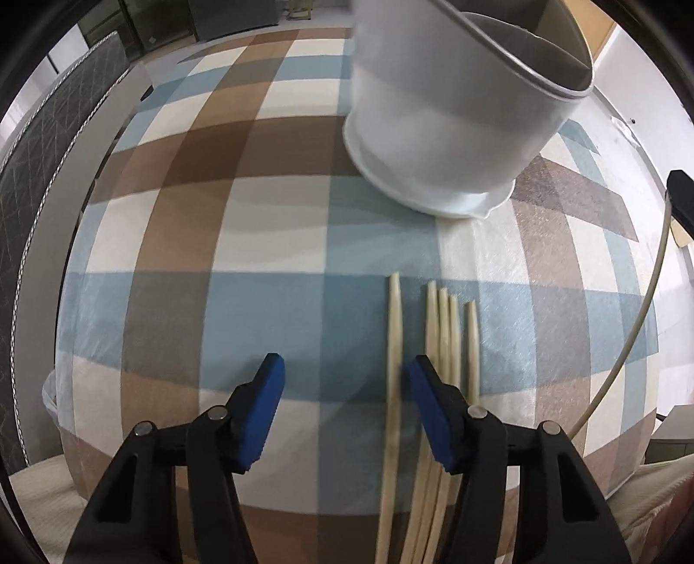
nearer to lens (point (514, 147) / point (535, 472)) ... Point (535, 472)
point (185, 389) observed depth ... 12 centimeters
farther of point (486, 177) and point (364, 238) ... Point (364, 238)
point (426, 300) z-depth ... 14 centimeters
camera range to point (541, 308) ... 14 centimeters
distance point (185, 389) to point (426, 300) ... 14 centimeters
